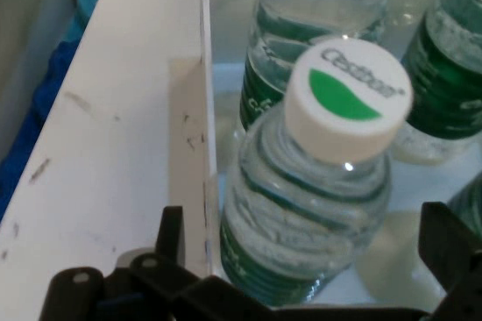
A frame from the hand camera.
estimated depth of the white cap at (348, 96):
5.5 in
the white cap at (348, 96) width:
1.2 in
